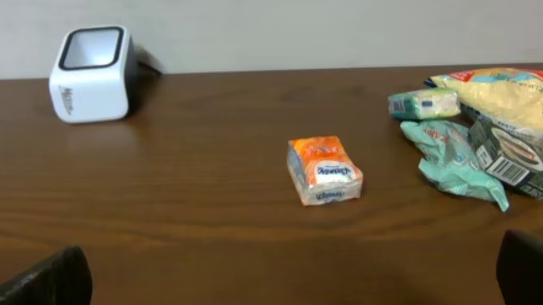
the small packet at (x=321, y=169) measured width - 61 mm
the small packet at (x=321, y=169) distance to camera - 356 mm
